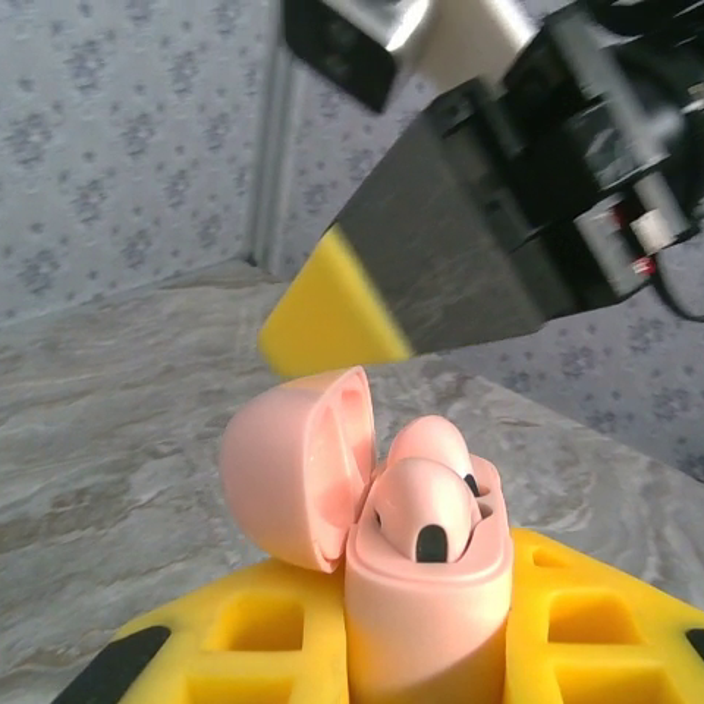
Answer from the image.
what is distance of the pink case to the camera approx. 5.9 cm
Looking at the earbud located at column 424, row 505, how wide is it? approx. 1.1 cm
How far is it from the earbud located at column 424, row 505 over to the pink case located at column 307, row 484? approx. 1.2 cm
